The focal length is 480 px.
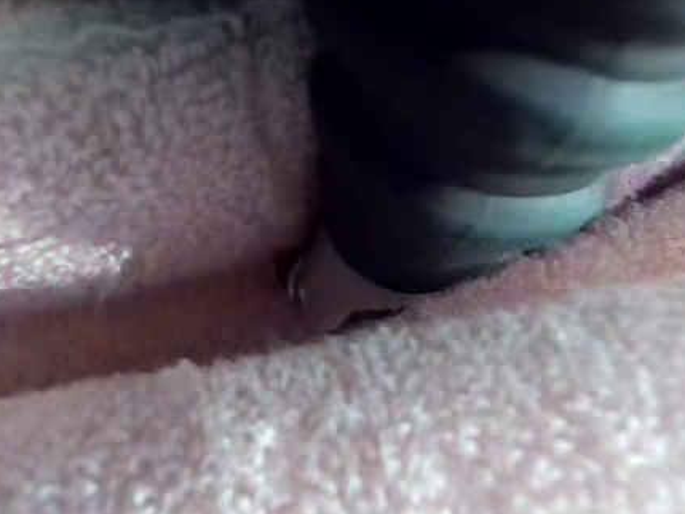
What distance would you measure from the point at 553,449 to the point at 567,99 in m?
0.07

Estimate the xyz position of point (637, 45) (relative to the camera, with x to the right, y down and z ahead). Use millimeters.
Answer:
(56, -40, 90)

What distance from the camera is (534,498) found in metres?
0.11

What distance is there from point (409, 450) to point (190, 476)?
50 millimetres

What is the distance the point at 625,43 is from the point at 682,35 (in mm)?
10

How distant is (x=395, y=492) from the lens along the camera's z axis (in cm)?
10.9

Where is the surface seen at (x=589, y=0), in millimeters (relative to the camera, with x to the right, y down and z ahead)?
(44, -46, 84)

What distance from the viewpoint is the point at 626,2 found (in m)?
0.08

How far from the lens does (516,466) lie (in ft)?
0.36

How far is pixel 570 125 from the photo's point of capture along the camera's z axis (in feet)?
0.32

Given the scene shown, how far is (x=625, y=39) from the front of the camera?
0.09 metres

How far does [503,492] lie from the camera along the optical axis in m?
0.11

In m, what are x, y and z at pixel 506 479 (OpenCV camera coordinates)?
(0.036, 0.048, 0.108)

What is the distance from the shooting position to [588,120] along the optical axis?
0.320ft

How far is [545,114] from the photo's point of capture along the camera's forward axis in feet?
0.31
